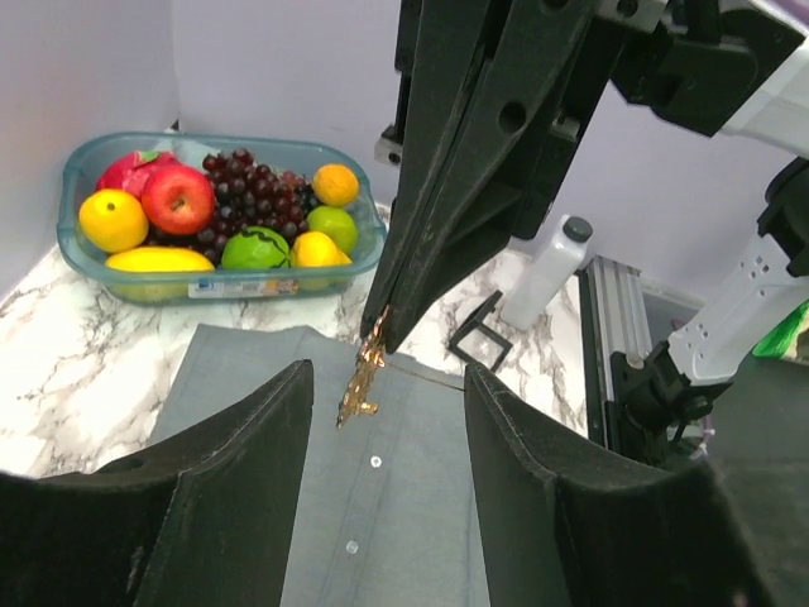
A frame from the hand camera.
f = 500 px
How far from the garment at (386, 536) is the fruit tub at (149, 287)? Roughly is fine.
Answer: 14 in.
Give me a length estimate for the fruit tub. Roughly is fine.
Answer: 14 in.
